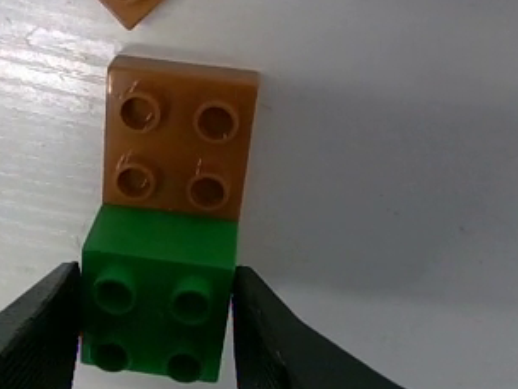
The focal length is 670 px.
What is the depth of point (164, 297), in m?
0.134
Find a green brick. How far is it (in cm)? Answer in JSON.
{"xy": [157, 267], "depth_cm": 13.2}
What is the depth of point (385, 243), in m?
0.158
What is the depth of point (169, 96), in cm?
13.5
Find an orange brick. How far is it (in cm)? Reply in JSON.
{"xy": [179, 118], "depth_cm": 13.7}
